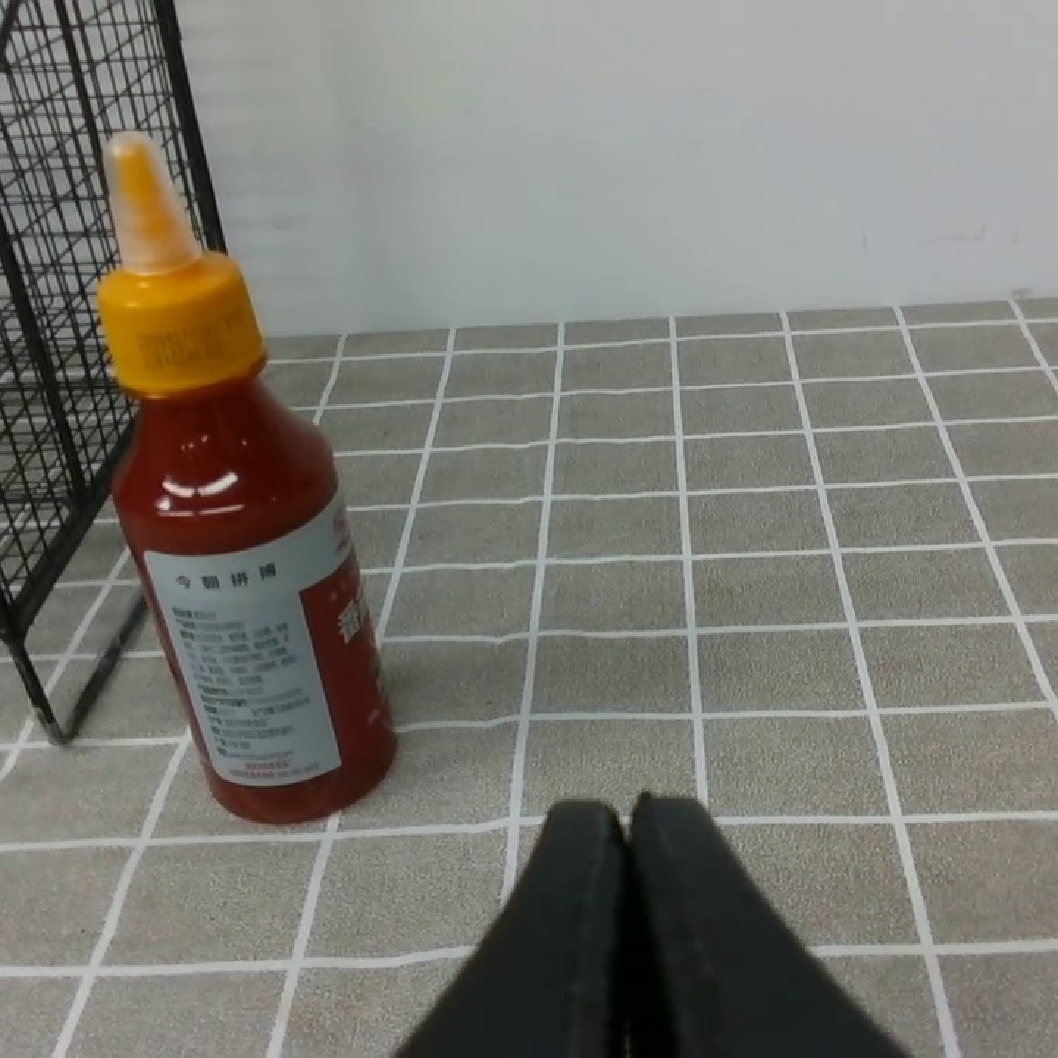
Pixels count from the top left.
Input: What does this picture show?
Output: A red sauce bottle with a yellow cap stands next to a black wire mesh rack on a grey surface with a white grid, with the dark tips of a gripper at the bottom edge and a white wall behind.
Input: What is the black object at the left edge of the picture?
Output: It is a rack or basket made of black wire mesh.
Input: Could you tell me whether the red bottle at pixel 238,516 would fit into a gap 27 mm wide? Reply YES or NO.
Output: NO
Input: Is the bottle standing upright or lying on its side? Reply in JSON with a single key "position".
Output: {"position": "upright"}
Input: How long is the red bottle at pixel 238,516, in millimetres? Answer in a sentence.
Output: It's 176 mm long.
